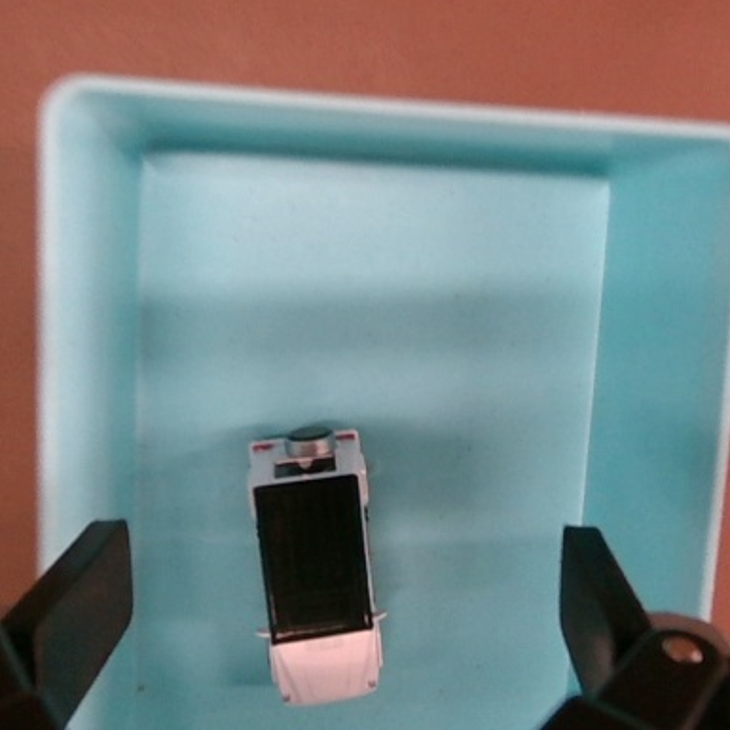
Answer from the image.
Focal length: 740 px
Operator: What forward distance along the approach axis separates the fingertips from the car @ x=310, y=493 (inches)? No need to be exact. Tell me briefly.
Robot: 5 inches in the pointing direction.
Operator: Verify: TCP axis passes within 0.8 inches of the car.
Robot: No
